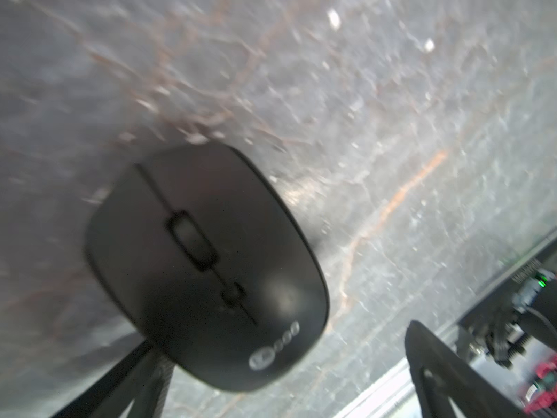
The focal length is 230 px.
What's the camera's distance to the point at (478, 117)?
13.2 centimeters

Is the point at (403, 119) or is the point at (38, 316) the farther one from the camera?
the point at (403, 119)

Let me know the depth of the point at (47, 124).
6.4 centimeters

